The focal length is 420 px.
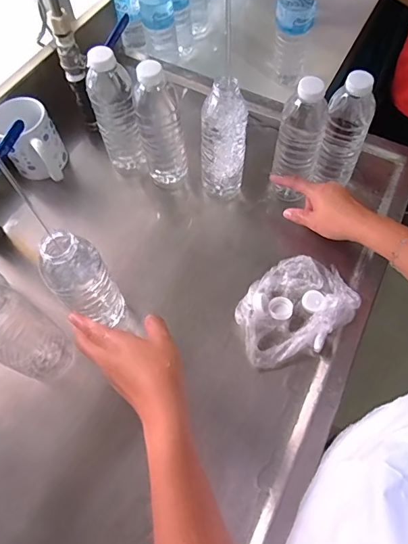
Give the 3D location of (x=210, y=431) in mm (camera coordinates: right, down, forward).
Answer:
(9, 186, 517)

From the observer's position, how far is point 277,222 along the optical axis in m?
0.632

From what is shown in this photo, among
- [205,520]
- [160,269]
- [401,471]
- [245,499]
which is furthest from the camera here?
[160,269]

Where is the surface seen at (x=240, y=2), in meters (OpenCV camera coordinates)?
(0.093, -0.681, 0.991)

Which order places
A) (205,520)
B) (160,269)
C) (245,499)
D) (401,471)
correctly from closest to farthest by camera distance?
(401,471), (205,520), (245,499), (160,269)

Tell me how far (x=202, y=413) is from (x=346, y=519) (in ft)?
0.825

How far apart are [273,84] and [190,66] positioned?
0.604ft

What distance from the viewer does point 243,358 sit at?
55.1 centimetres

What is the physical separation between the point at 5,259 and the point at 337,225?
0.500 meters

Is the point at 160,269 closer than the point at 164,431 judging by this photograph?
No

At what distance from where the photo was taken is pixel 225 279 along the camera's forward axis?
605mm

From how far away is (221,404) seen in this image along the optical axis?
52.8cm

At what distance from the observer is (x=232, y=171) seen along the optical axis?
590 millimetres

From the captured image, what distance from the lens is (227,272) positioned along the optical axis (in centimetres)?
61.0

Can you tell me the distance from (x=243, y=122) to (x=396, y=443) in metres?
0.386

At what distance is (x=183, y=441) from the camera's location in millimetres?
383

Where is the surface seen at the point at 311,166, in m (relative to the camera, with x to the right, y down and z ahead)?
(0.157, -0.154, 0.586)

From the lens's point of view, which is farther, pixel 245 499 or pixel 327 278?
pixel 327 278

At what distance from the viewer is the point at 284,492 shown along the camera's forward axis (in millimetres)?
488

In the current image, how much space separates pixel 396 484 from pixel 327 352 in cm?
28.3

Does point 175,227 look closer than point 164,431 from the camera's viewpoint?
No

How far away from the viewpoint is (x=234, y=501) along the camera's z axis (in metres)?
0.485

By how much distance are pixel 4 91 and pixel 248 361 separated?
0.552 m
